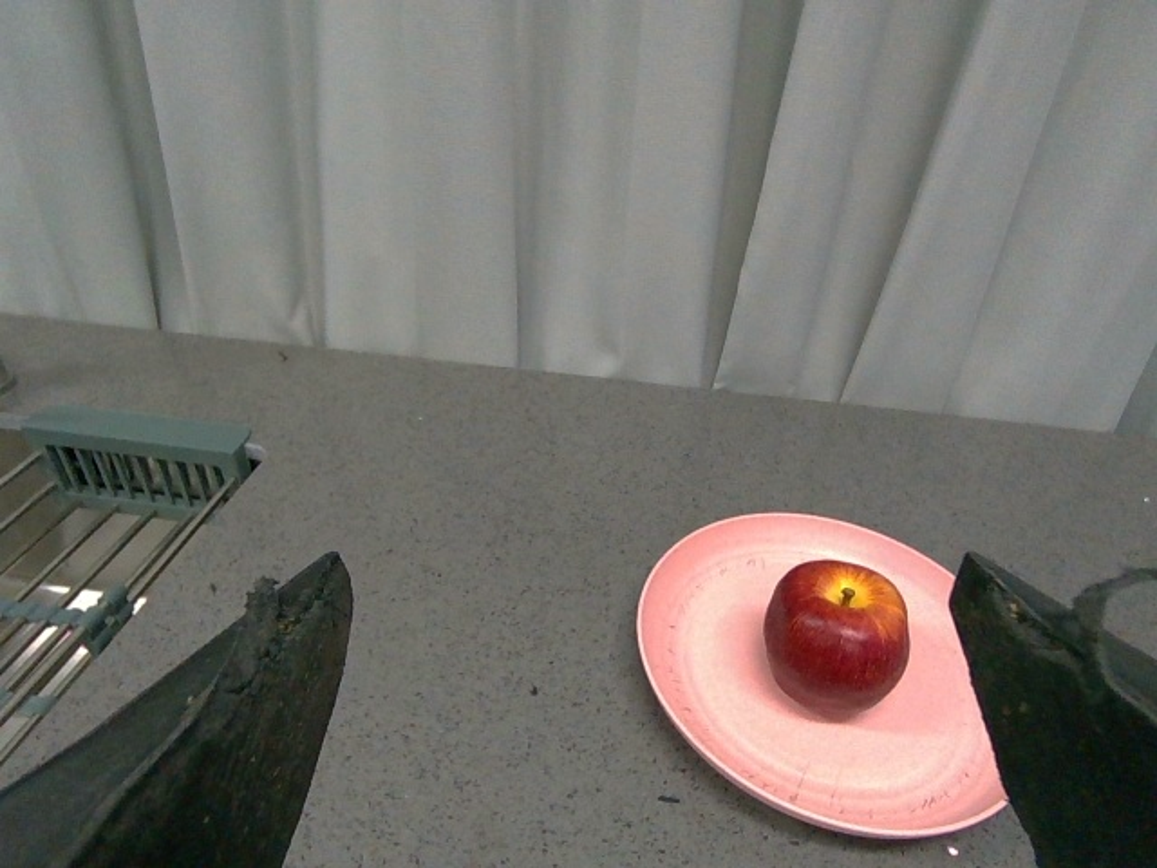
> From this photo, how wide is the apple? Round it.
around 0.07 m
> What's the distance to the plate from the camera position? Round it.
around 0.38 m
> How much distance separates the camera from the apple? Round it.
around 0.37 m
